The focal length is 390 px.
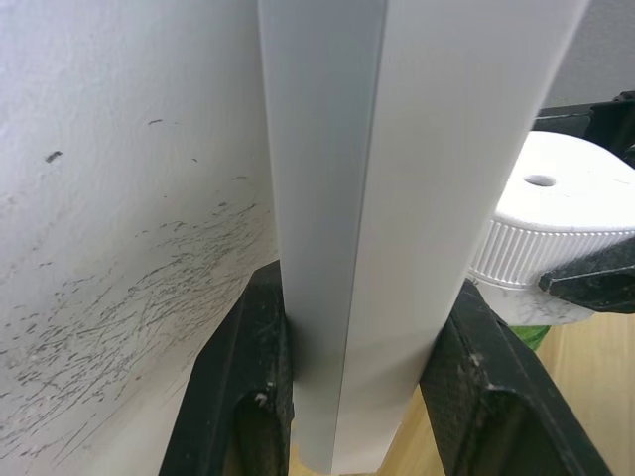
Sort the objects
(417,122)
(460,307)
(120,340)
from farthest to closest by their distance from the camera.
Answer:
(120,340) > (460,307) > (417,122)

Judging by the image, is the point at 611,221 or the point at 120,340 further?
the point at 120,340

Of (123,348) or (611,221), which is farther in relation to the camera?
(123,348)

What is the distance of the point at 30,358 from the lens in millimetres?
102

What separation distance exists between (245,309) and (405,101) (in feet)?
0.14

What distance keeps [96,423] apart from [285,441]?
0.11 metres

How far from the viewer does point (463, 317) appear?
6.5 cm

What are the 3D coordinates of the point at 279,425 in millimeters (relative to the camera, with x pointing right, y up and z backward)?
(-6, -30, -60)

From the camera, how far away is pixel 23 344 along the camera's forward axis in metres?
0.10

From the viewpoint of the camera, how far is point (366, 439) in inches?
3.69

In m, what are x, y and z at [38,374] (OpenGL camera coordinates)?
(-0.075, -0.039, -0.106)

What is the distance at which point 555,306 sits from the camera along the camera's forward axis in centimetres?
10.4

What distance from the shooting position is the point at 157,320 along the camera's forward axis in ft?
0.45

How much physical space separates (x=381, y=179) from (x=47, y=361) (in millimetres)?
108

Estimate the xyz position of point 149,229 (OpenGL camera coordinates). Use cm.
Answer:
(-4.8, 0.1, -11.3)

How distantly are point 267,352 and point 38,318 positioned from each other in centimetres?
7.1

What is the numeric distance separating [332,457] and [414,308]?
60mm

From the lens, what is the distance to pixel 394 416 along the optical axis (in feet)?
0.29

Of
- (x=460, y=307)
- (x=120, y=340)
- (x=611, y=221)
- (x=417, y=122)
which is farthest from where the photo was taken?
(x=120, y=340)

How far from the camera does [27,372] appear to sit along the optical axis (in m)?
0.10

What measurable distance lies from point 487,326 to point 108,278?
0.10 m

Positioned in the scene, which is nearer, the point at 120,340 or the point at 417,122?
the point at 417,122

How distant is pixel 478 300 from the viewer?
0.229 ft
